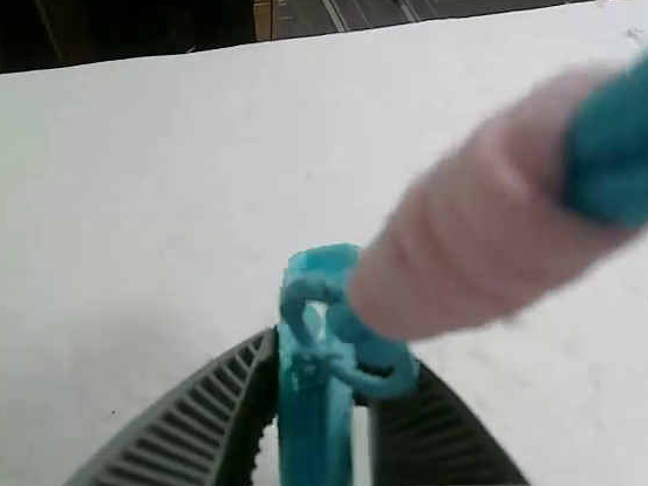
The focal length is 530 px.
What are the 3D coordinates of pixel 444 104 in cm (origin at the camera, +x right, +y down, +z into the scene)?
(10.4, -11.9, 45.7)

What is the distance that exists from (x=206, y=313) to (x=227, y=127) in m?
0.164

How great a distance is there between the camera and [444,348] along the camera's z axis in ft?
1.098

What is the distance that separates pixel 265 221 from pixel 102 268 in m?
0.112

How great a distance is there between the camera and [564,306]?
0.364 meters

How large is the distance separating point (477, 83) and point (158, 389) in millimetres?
369

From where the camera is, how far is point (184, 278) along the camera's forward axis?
34.2 cm

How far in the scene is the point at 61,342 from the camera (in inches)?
12.18

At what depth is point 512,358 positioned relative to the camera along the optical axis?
1.106 ft

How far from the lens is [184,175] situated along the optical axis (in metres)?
0.388

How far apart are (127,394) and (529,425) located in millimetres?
231

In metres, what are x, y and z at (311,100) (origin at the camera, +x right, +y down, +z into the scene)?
(-0.011, -0.121, 0.445)

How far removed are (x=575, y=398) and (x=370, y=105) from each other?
0.267 metres

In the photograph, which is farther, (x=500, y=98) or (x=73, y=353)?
(x=500, y=98)

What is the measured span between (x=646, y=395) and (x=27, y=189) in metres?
0.430

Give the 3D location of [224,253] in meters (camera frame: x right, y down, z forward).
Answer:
(-0.067, 0.007, 0.355)

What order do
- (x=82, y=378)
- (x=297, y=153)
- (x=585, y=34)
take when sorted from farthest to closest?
(x=585, y=34), (x=297, y=153), (x=82, y=378)

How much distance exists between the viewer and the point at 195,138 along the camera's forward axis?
1.341 feet

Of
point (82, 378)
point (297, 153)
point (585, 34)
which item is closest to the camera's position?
point (82, 378)

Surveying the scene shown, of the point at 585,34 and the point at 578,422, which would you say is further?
the point at 585,34

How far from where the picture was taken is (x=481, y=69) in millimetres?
487

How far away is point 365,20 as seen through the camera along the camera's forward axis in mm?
1853

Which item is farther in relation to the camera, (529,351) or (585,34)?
(585,34)
